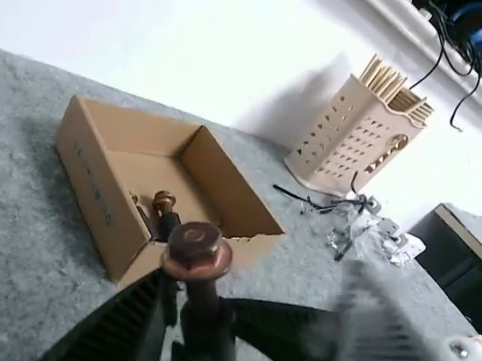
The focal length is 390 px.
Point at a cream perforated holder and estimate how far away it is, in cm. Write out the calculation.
Pixel: (373, 118)
Opposite edges: (306, 186), (402, 86)
Size in pixels = sqrt((402 - 306)^2 + (186 - 86)^2) = 139 px
Physical size: about 19.6 cm
Distance from the camera = focal length * physical size / size in pixels = 390 * 19.6 / 139 = 55.0 cm
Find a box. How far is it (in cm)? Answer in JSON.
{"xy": [118, 153], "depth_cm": 37.6}
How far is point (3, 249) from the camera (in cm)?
23.6
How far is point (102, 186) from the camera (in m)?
0.274
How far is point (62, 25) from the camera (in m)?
0.410
